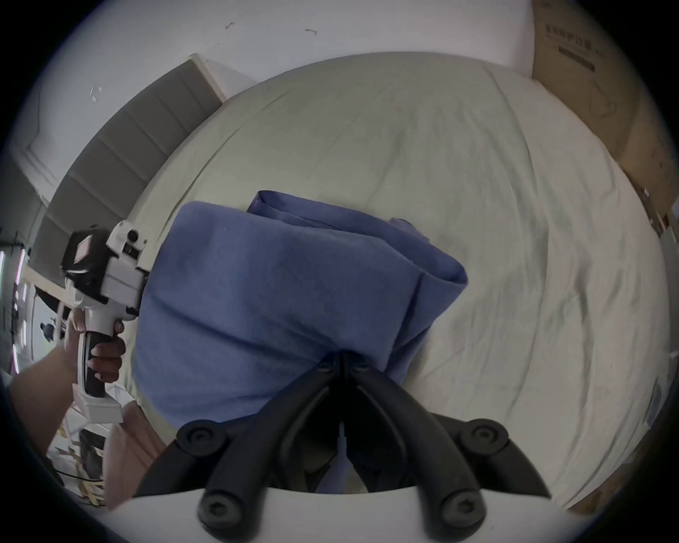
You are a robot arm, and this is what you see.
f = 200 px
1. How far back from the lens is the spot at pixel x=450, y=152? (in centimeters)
15.2 centimeters
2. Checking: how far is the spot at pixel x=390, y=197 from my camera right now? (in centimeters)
14.7 centimeters
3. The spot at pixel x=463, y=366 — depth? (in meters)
0.094 meters
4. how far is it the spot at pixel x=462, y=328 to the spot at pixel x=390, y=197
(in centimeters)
10.8 centimeters
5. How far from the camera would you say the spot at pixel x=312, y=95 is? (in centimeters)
29.4 centimeters
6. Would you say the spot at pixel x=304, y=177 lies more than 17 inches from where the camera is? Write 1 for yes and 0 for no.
0
